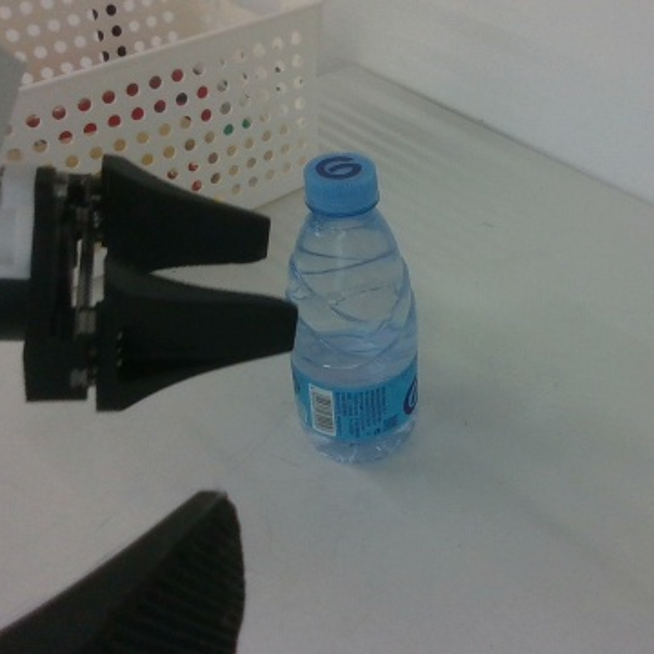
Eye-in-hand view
### tool tip to the bottle near (x=351, y=336), distance please
Measure in centimetres.
26.3

### how much do we translate the arm in the plane at right angles to the fingers to target the dustbin near (x=138, y=73)
Measure in centimetres. Count right and up as positive.
-18.8, +4.7

### How far must you still advance to be level with the dustbin near (x=138, y=73) in centimetres?
40.4

